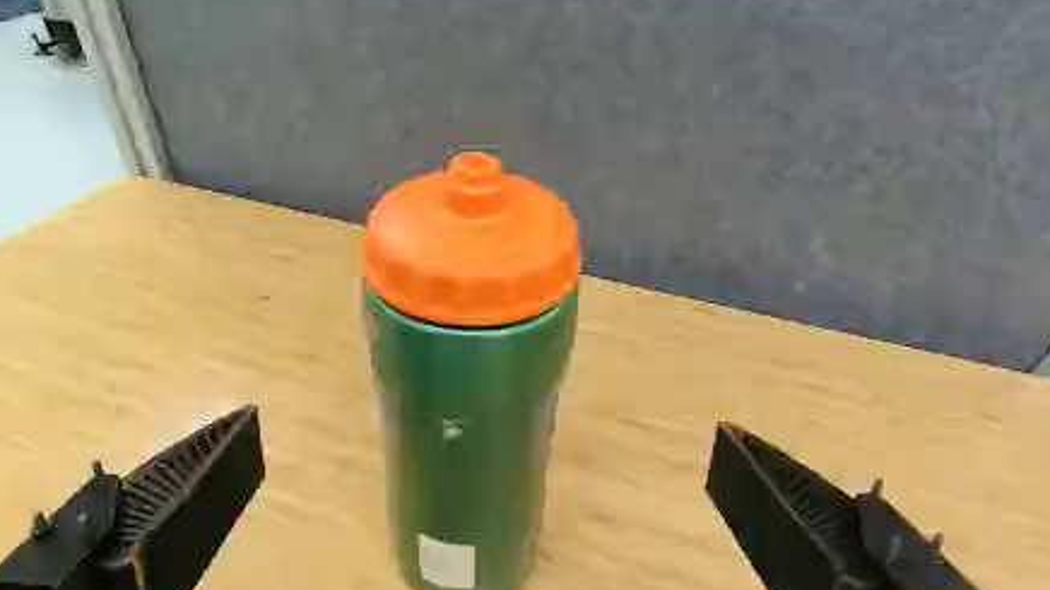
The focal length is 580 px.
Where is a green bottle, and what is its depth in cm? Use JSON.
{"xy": [470, 263], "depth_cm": 16.3}
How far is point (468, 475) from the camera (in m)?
0.208
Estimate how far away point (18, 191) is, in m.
1.990
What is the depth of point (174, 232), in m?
0.537
